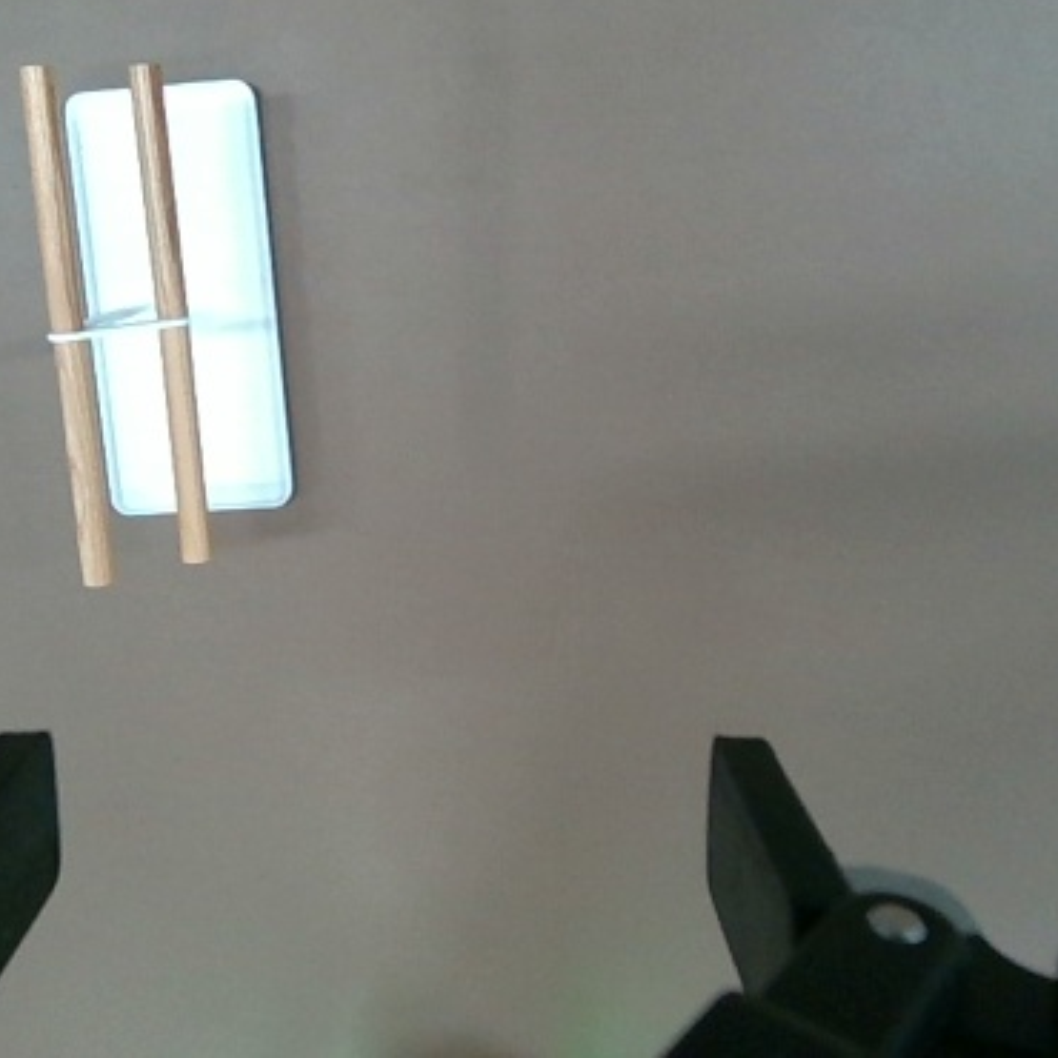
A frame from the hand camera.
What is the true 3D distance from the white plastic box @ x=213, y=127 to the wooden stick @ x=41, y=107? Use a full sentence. In the real scene, the white plastic box @ x=213, y=127 and the wooden stick @ x=41, y=107 are separated by 13.7 cm, point to point.
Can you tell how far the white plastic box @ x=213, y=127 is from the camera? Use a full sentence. The white plastic box @ x=213, y=127 is at a depth of 61.5 cm.
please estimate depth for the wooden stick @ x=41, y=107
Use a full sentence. The distance from the camera to the wooden stick @ x=41, y=107 comes out to 48.8 cm.
